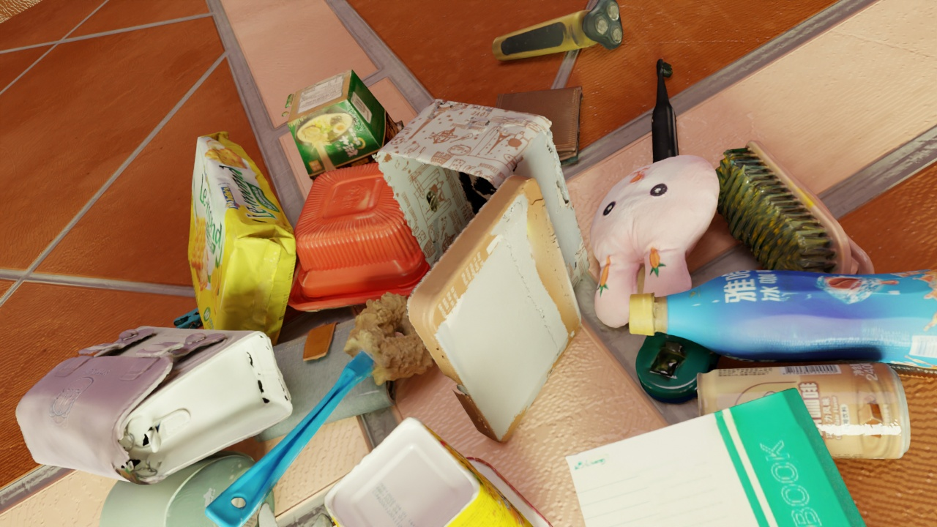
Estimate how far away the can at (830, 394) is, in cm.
43.2
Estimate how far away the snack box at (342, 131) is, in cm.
80.8
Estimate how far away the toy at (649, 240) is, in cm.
56.5
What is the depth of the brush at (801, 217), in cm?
53.5
